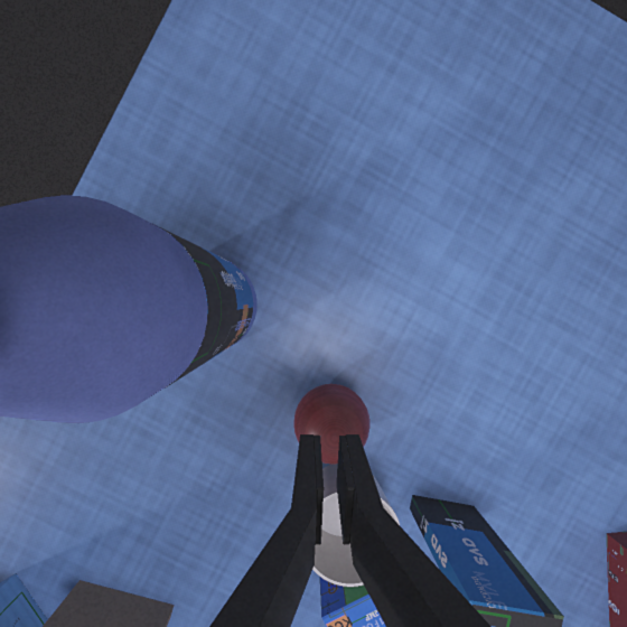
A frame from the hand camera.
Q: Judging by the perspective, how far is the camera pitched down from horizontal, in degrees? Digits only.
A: 87
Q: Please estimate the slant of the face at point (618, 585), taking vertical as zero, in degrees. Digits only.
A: 0
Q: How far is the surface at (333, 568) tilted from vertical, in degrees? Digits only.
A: 4
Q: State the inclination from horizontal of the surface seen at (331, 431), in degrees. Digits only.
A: 10
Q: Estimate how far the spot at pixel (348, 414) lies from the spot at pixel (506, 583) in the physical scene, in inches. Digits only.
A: 4.0
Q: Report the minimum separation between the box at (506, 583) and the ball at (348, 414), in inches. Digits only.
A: 2.2
